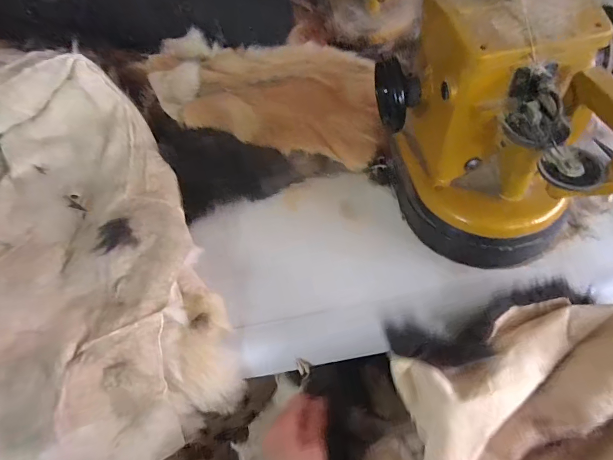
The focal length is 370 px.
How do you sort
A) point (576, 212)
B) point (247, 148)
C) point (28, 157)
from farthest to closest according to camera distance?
point (28, 157)
point (247, 148)
point (576, 212)

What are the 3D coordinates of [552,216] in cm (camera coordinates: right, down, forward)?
(28.1, -1.5, 39.2)

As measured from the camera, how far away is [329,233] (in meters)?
0.51

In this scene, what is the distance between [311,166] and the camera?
55.5 cm

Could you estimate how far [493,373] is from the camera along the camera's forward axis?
32.0 cm

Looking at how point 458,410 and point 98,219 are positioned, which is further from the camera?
point 98,219

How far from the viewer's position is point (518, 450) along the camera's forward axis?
335 millimetres

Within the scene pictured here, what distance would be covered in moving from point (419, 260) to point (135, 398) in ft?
1.20

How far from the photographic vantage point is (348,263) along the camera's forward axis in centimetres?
49.1

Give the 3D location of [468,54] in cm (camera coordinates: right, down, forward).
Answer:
(14.6, -15.8, 31.5)

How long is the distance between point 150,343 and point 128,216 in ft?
0.59

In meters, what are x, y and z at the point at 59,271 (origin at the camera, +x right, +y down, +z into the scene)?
(-0.314, 0.053, 0.501)

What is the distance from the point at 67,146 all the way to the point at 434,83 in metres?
0.56

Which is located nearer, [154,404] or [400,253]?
[154,404]

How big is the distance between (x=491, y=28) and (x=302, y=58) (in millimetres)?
349

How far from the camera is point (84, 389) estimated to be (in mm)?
408

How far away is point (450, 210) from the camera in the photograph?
421 mm

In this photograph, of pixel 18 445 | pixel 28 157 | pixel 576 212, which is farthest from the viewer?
pixel 28 157

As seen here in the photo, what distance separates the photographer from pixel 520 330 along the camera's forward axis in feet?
1.16

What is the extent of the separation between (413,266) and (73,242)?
459mm

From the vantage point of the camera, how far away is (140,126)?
606mm

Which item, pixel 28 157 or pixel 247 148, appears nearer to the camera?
pixel 247 148

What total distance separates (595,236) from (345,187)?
33.2 cm
